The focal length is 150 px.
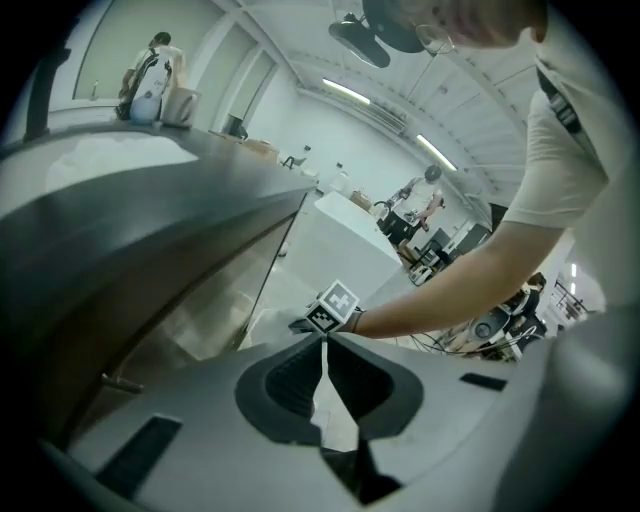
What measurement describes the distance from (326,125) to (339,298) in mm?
4863

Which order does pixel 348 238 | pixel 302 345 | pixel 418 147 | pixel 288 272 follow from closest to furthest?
pixel 302 345 → pixel 348 238 → pixel 288 272 → pixel 418 147

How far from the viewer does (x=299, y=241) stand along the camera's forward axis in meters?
1.064

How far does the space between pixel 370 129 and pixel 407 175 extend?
1.639 metres

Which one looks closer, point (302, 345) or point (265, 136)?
point (302, 345)

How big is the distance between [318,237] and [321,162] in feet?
12.943

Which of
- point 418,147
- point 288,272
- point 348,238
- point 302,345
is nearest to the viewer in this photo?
point 302,345

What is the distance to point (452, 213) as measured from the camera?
12.584 feet

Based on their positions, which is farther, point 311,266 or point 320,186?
point 320,186

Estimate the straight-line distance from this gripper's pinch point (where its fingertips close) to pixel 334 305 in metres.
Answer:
0.159

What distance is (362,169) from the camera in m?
3.867

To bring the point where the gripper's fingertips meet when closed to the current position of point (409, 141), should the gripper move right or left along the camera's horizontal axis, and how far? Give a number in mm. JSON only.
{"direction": "right", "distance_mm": 2301}

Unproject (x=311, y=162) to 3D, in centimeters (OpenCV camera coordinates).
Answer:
(-31.4, -277.4, 399.8)

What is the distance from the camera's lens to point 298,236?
3.496 ft

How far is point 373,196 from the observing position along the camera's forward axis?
163.90 inches

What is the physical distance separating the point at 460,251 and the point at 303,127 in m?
5.189

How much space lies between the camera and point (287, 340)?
9.1 centimetres

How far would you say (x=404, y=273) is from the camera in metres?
3.038

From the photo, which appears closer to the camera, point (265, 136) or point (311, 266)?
point (311, 266)

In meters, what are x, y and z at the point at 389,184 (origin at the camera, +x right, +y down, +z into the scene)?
(1.934, -2.093, 3.900)

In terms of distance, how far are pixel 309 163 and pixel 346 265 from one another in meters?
4.113

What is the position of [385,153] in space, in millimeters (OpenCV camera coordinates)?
(1745, -2865, 3518)

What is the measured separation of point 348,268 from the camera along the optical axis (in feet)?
3.537

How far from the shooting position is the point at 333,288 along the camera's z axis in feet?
0.933

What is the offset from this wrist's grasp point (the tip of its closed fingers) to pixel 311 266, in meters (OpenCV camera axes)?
(-0.089, 0.018, 1.018)

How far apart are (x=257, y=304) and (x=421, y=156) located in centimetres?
486.5

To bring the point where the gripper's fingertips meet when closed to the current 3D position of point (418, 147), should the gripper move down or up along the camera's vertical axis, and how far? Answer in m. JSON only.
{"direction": "up", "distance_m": 2.982}
